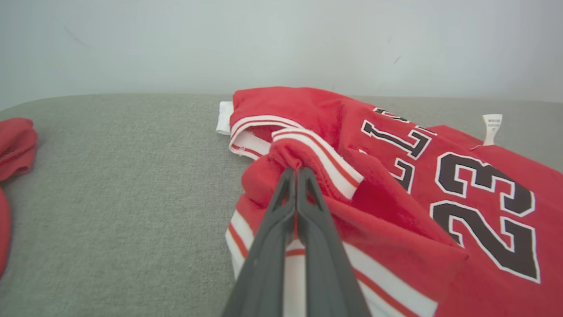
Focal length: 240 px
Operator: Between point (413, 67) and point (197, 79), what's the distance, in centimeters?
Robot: 41.8 centimeters
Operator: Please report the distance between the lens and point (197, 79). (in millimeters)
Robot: 438 millimeters
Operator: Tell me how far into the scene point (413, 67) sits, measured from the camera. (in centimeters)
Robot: 46.3 centimeters
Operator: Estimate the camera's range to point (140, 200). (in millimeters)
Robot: 183 millimeters
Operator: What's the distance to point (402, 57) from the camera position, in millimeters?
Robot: 448 millimeters
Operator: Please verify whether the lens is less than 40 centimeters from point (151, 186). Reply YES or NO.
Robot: YES
